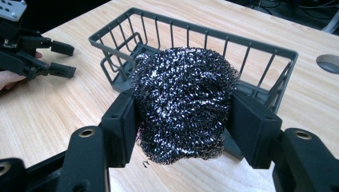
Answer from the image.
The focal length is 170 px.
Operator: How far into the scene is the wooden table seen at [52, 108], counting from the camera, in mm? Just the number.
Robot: 294
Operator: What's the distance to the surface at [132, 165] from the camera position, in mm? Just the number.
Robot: 223
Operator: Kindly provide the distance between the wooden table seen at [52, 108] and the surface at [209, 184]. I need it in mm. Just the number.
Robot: 275
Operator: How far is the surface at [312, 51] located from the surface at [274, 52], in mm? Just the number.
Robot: 202
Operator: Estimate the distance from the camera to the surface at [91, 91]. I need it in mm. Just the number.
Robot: 308
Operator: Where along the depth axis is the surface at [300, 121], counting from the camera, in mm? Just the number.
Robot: 236
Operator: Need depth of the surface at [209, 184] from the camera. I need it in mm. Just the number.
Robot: 202
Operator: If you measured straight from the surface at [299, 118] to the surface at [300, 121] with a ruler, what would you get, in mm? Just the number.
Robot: 5
